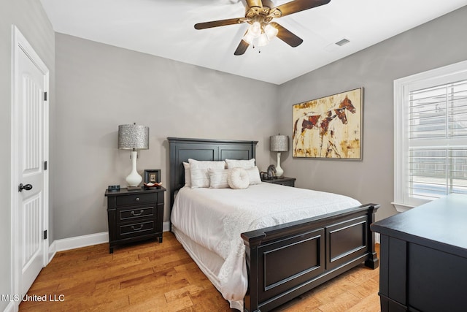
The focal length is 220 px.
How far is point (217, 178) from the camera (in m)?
3.164
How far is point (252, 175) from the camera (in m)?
3.555
